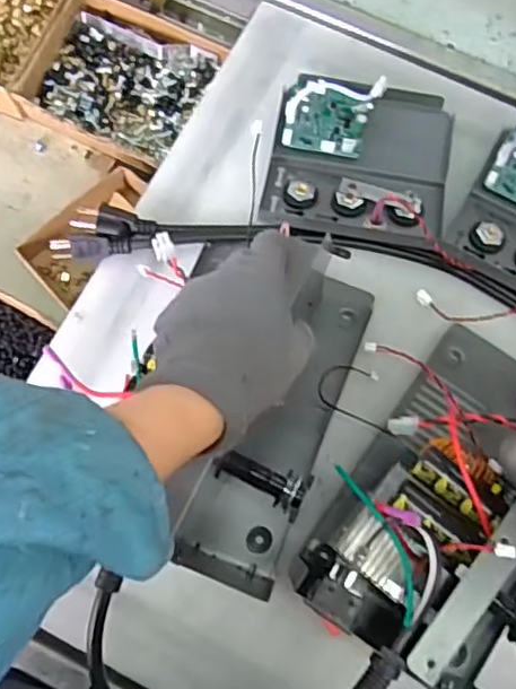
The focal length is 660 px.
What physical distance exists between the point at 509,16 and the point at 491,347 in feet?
1.144

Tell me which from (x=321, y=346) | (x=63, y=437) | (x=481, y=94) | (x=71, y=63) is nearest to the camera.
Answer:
(x=63, y=437)

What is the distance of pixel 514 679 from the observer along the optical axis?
1.596 feet

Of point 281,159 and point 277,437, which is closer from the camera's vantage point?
point 277,437

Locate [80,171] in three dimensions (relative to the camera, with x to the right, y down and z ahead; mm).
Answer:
(-184, -180, 690)

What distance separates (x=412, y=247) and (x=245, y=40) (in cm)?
27.1

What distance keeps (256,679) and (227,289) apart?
30.5 cm

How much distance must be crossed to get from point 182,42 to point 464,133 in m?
0.309

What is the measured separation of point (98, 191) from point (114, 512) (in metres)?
0.457

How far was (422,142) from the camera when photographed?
58.8cm

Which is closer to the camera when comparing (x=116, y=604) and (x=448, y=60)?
(x=116, y=604)

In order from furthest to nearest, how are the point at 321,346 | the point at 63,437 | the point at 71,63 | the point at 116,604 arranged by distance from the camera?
the point at 71,63, the point at 321,346, the point at 116,604, the point at 63,437

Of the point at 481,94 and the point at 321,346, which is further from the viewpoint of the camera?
the point at 481,94

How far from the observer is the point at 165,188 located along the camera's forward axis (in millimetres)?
597

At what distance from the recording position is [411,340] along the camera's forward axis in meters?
0.551

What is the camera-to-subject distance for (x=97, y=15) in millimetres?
702

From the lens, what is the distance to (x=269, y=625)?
0.503 meters

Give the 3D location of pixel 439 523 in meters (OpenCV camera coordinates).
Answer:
(0.111, 0.109, 0.400)

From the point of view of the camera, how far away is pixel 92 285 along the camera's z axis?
57.6 cm

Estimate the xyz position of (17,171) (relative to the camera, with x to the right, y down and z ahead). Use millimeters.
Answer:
(-247, -178, 686)

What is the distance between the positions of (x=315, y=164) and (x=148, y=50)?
243 mm

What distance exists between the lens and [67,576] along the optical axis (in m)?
0.262

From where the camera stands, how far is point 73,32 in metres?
0.692
